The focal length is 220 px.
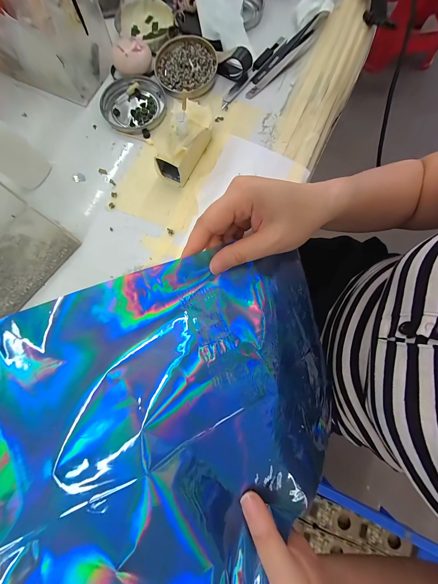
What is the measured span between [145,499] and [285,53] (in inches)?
19.41

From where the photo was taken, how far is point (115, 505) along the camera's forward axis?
0.470 feet

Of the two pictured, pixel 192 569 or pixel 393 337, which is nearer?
pixel 192 569

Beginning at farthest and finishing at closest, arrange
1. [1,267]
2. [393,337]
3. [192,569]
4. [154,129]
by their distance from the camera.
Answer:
[154,129]
[1,267]
[393,337]
[192,569]

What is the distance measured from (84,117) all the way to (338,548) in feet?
2.699

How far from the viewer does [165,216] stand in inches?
9.91

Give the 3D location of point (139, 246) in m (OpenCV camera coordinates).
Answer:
(-0.088, -0.051, 0.241)

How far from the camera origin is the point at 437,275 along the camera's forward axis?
0.590 ft

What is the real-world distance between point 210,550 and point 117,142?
1.331 ft

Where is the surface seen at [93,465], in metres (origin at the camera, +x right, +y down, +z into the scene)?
(-0.086, 0.119, 0.149)

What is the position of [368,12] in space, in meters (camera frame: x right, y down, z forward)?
(0.200, -0.373, 0.290)

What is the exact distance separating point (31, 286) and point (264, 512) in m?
0.297

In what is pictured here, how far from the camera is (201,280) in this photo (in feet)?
0.632

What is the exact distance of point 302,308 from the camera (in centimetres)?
27.3

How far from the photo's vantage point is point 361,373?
0.275 meters

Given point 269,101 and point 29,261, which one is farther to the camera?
point 269,101

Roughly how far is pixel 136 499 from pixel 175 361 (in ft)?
0.298

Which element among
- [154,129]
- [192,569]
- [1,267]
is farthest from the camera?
[154,129]

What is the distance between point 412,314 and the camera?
0.618 ft

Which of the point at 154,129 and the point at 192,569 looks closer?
the point at 192,569

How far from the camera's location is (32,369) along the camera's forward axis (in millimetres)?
150

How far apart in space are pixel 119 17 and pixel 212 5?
130 mm

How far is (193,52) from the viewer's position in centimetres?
28.0
